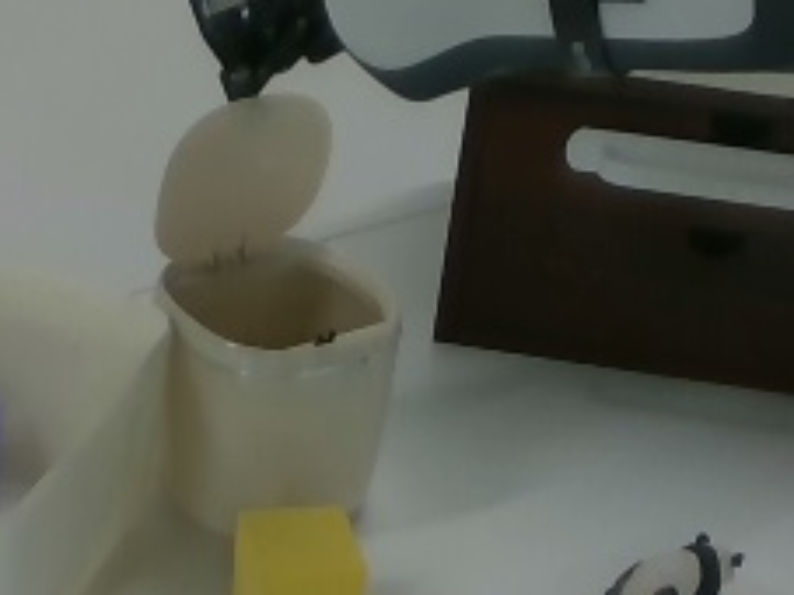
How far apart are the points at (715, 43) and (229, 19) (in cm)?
37.8
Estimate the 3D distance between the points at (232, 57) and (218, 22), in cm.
4.3
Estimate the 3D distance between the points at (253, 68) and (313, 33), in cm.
4.3
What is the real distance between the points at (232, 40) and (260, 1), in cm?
3.4
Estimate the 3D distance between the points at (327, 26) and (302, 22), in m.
0.020
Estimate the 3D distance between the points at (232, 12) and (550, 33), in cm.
30.8
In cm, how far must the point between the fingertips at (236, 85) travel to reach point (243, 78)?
2.1
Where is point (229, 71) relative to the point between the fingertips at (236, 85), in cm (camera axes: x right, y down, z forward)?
-0.3, -0.4, -2.2
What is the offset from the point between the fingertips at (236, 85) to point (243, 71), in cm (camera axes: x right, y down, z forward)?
0.5, -0.3, -3.0
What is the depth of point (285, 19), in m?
1.108
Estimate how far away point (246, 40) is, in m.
1.145
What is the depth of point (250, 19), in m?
1.145
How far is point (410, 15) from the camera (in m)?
0.867
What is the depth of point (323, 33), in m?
1.132
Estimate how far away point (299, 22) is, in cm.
110.4
